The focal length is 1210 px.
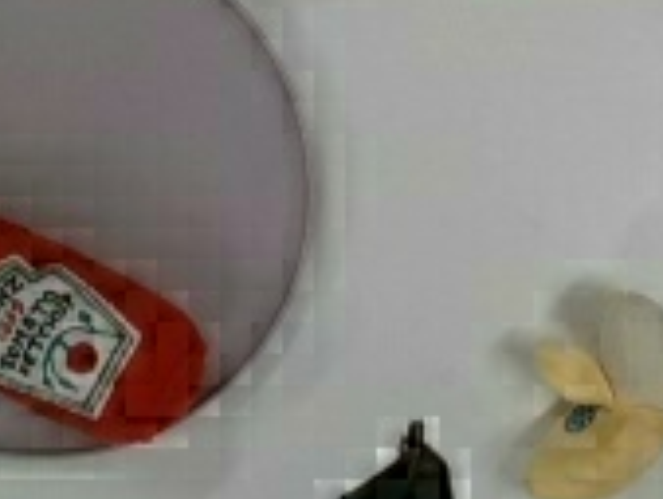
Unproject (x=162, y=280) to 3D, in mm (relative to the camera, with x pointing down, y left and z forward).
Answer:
(15, 78, 561)

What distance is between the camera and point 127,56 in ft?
1.869

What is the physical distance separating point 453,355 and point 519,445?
52 mm

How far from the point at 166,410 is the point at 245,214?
0.324 feet

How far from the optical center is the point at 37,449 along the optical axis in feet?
1.811

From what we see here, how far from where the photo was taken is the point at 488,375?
1.831 feet

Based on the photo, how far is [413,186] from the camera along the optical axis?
0.569m

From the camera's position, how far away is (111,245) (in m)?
0.563

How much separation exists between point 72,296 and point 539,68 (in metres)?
0.240

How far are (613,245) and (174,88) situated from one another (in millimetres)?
218

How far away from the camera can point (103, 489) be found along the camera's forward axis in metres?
0.562

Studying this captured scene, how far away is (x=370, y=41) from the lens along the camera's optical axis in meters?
0.573

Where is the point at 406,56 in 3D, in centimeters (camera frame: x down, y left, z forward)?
(-9.1, -3.5, 57.3)

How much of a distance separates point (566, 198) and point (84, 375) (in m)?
0.234

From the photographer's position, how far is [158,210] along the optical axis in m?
0.563

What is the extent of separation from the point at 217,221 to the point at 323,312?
6.4 cm

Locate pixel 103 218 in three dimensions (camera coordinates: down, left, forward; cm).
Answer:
(-1.4, 10.5, 56.4)

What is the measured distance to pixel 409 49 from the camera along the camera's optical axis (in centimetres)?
57.3
